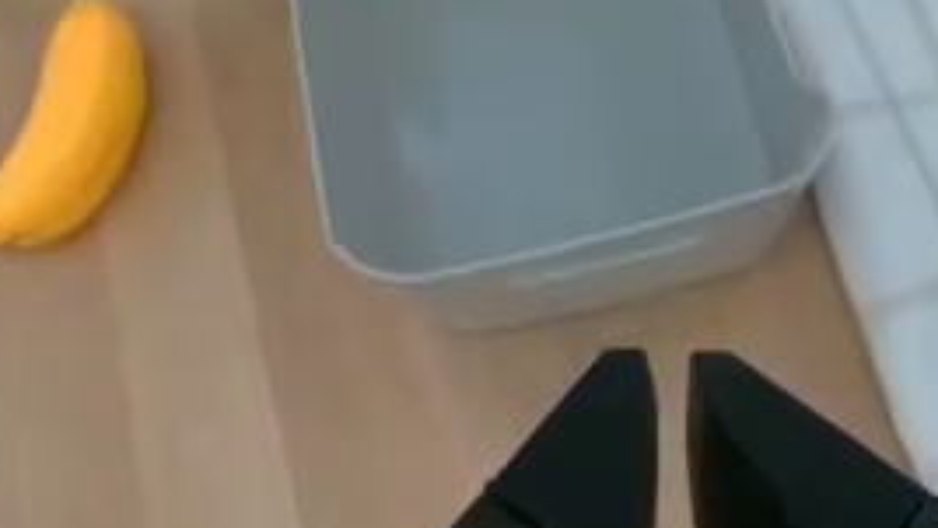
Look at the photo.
Exchanging the yellow banana @ (68, 155) with the grey tupperware @ (568, 117), does the grey tupperware @ (568, 117) travel toward the image's left or right side?
a) left
b) right
a
Suppose the yellow banana @ (68, 155) is moved to where the grey tupperware @ (568, 117) now sits. Which way does it go in the image, left or right?
a) right
b) left
a
